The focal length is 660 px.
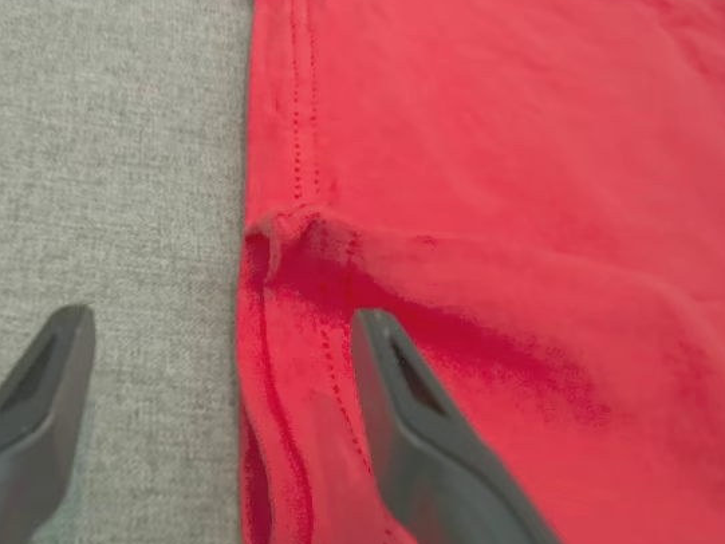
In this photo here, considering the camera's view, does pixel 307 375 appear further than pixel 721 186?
No

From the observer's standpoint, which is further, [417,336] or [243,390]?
[417,336]

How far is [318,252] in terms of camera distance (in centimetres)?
14.4

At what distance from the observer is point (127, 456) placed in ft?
0.366

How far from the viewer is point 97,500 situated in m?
0.105

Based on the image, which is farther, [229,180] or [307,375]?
[229,180]

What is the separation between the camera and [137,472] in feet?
0.364

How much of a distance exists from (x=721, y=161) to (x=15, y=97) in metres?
0.224

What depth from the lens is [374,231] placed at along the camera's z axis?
5.85 inches

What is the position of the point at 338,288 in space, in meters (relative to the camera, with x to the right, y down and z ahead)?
(-0.005, 0.004, 0.145)

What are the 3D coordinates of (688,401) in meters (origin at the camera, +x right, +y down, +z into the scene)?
(0.070, 0.029, 0.163)

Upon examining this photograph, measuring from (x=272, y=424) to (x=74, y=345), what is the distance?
0.145 feet

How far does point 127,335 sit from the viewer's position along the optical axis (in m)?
0.124

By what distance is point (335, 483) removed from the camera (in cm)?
11.8

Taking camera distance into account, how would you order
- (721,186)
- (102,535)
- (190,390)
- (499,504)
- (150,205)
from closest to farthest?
1. (499,504)
2. (102,535)
3. (190,390)
4. (150,205)
5. (721,186)

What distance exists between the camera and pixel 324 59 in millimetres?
187

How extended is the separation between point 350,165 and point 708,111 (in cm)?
16.1

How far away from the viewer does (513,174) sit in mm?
200

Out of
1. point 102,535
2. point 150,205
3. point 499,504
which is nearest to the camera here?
point 499,504

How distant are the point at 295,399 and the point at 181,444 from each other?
0.023 metres

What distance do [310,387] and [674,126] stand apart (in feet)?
0.594

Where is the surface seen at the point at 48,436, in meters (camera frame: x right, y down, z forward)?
(-0.038, 0.021, 0.075)
